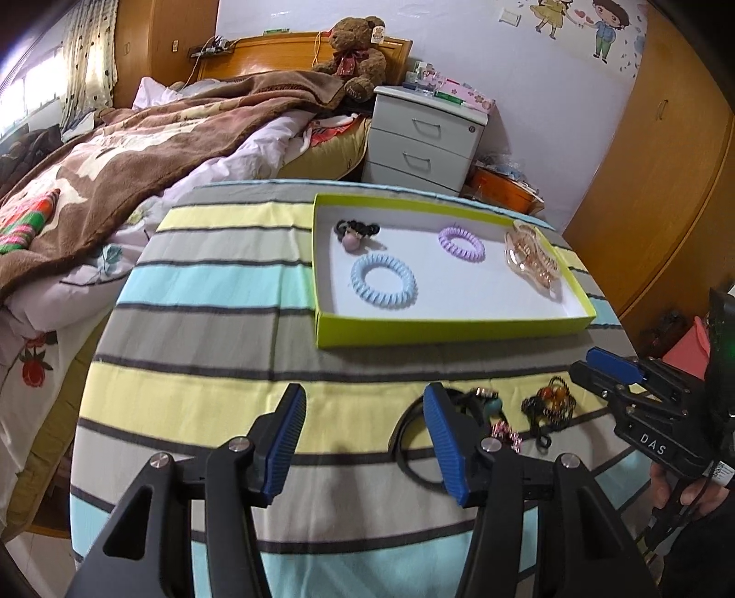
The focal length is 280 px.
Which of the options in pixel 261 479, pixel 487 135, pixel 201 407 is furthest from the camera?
pixel 487 135

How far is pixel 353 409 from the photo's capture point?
0.540ft

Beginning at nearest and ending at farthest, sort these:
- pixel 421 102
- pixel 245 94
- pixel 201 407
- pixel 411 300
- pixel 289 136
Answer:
1. pixel 201 407
2. pixel 411 300
3. pixel 289 136
4. pixel 421 102
5. pixel 245 94

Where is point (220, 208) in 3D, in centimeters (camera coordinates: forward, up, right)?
(27.0, 12.0, -15.9)

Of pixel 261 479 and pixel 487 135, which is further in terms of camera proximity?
pixel 487 135

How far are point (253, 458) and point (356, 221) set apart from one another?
224mm

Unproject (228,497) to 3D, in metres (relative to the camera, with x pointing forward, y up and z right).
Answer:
(0.054, -0.045, -0.034)

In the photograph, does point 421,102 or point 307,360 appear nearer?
point 307,360

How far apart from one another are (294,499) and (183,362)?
0.366 ft

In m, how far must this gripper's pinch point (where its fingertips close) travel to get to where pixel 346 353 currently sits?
0.058

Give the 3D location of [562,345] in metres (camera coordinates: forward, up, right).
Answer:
(0.229, -0.029, 0.196)

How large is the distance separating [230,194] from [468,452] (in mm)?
345

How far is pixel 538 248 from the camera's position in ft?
0.871

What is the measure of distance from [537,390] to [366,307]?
156 mm

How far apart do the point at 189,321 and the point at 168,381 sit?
0.160 ft

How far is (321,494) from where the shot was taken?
5.12 inches

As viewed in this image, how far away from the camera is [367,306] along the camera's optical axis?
0.212m

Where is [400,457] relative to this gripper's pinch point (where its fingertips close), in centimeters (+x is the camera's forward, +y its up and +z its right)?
(1.3, -4.4, 2.1)

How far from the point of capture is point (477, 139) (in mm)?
759

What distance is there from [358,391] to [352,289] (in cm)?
8.4

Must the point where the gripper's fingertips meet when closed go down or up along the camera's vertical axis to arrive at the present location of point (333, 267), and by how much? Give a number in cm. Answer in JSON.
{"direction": "up", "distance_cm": 7.5}

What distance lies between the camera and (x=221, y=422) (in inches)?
5.64

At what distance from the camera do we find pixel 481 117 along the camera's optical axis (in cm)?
71.3

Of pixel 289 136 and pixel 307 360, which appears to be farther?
pixel 289 136

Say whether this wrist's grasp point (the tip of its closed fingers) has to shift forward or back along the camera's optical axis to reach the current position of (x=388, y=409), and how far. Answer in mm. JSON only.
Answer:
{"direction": "forward", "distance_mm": 37}

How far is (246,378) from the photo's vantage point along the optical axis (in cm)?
16.3

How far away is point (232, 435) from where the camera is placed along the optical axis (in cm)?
14.0
